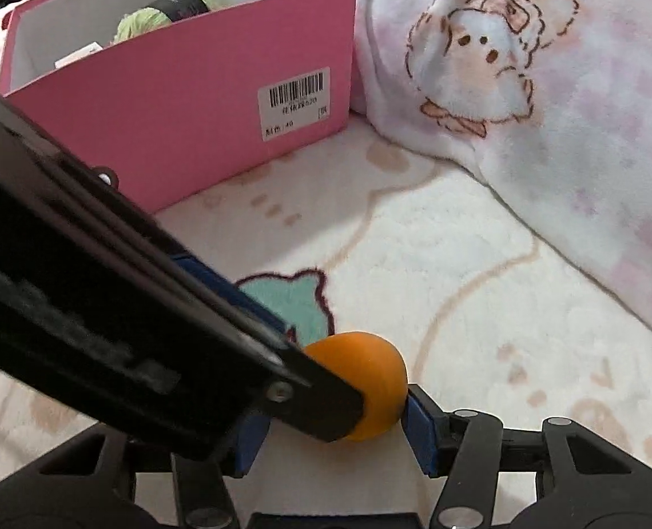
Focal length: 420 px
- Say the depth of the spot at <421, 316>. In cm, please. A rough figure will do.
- 20cm.
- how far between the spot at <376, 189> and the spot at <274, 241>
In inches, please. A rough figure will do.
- 3in.
